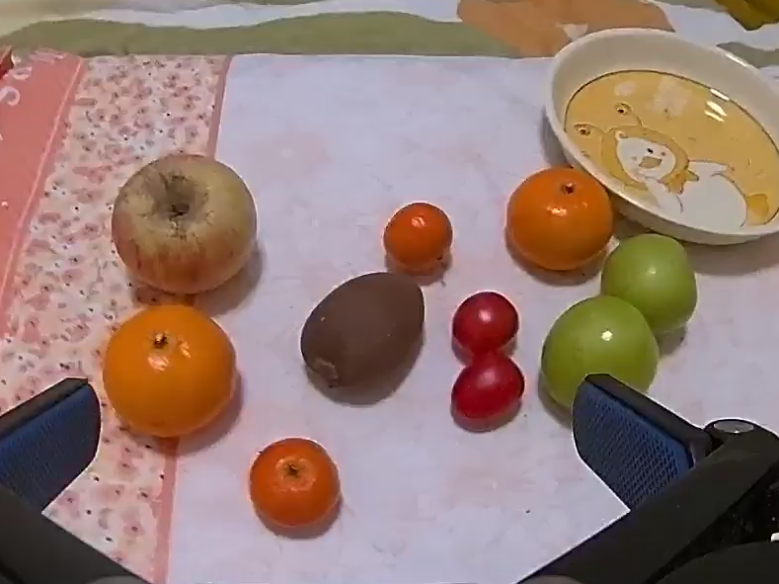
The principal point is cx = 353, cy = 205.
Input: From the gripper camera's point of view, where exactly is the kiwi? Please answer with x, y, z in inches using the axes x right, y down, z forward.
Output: [0.5, 2.0, 13.2]
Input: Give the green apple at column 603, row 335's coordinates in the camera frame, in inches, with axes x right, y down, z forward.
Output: [4.8, 2.1, 12.5]
